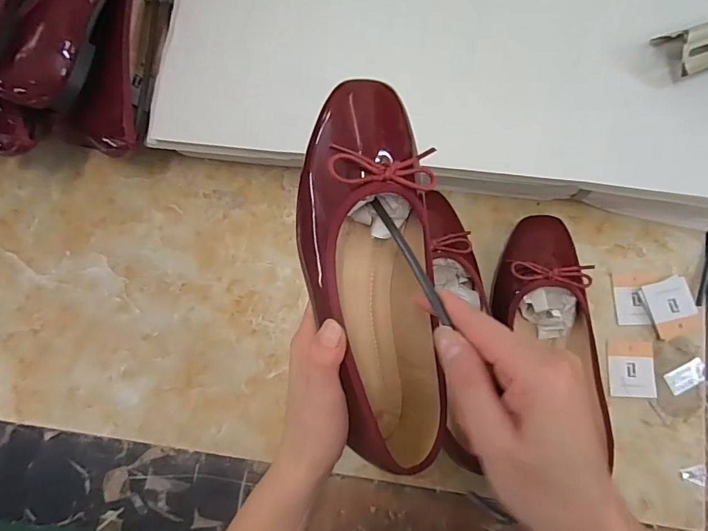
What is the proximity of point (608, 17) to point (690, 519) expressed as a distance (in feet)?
1.474

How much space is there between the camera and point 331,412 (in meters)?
0.270

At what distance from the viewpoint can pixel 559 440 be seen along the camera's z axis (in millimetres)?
193

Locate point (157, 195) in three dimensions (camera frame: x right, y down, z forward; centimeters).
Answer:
(-20.4, -7.3, 48.0)

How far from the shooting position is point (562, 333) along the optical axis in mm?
397

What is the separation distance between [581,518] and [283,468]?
0.589ft

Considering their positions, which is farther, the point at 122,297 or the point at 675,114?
the point at 122,297

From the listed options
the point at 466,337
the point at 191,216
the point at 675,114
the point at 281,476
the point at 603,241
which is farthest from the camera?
the point at 191,216

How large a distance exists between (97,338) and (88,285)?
5.5 centimetres

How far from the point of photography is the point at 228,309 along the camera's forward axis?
1.465 feet

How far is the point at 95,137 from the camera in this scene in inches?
17.35

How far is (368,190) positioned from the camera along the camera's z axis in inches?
10.29

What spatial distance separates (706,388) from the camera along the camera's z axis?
0.392 meters

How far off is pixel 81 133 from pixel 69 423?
0.275m

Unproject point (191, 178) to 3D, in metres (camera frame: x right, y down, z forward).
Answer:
(-0.169, -0.092, 0.479)

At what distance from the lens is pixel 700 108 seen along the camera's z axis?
1.220 feet

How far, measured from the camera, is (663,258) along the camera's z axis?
0.417 meters

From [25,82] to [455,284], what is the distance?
1.410ft

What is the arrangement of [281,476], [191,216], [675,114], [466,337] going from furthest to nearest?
1. [191,216]
2. [675,114]
3. [281,476]
4. [466,337]

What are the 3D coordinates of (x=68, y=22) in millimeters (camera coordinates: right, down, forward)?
(-247, -211, 404)

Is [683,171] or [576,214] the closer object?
[683,171]

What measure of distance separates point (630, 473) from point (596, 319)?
0.452 ft
